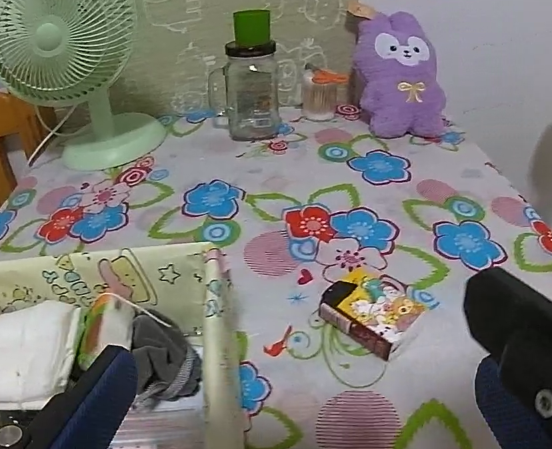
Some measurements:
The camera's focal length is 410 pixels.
The estimated depth of the yellow fabric storage box at [220, 353] from the camera is 190mm.
The estimated depth of the green lid at [252, 29] from the camera is 510mm.
The estimated depth of the flat colourful pack at [372, 310] from the camera is 303mm.
The estimated depth of the spot at [332, 401] from the camera is 265mm.
The estimated depth of the tissue pack at [107, 330] from the camera is 222mm.
The estimated depth of the folded white cloth at [23, 360] from the camera is 205mm.
Going straight from the purple plush rabbit at [399, 77] to the small jar at [319, 93] covers 128mm.
The purple plush rabbit at [399, 77] is at a depth of 566mm.
